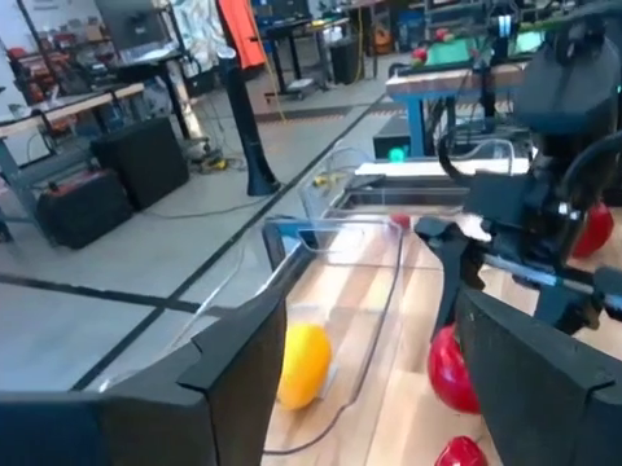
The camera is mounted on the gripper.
In camera coordinates, the surface at 239,79 has a depth of 2.93 m.
Looking through the camera, the surface at 550,435 is about 0.07 m away.
Seen from the camera, the surface at 461,409 lies at a depth of 0.29 m.
The distance from the camera to the surface at 350,29 is 5.20 m.
